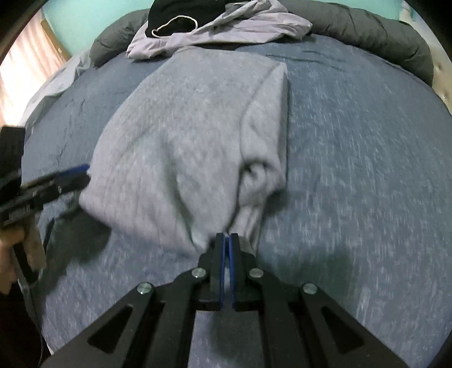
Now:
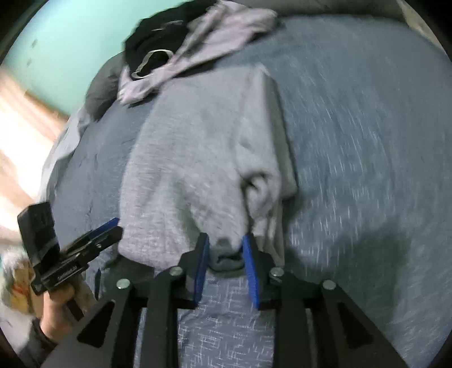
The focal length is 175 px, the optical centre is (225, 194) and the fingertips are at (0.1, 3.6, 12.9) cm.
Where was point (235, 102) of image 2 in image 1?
[250, 85]
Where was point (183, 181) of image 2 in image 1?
[171, 143]
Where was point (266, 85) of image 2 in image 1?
[284, 81]
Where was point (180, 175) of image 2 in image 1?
[169, 136]
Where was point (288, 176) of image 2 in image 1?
[282, 172]
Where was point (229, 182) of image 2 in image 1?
[226, 160]
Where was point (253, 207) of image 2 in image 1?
[244, 193]
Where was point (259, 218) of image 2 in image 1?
[246, 206]
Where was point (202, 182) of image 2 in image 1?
[193, 150]
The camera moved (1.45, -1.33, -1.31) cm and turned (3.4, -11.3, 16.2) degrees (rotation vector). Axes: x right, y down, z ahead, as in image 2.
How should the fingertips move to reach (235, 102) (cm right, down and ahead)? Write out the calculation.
In image 1: (250, 85)
Lens distortion: too large to triangulate
Estimated depth: about 20.9 cm
Right of the camera: about 1.3 cm
Down from the camera: about -12.1 cm
From the fingertips = (right, down, depth) - fingertips = (1.3, -12.1, 20.9) - (0.1, 3.6, 12.9) = (1.2, -15.7, 8.0) cm
Between the fingers? no
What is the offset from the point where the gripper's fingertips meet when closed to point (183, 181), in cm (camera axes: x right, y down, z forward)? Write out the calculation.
In image 1: (171, 143)
Lens distortion: too large to triangulate
Estimated depth: about 18.7 cm
Right of the camera: about -4.7 cm
Down from the camera: about -1.4 cm
From the fingertips = (right, down, depth) - fingertips = (-4.7, -1.4, 18.7) - (0.1, 3.6, 12.9) = (-4.8, -5.0, 5.8) cm
Between the fingers? no
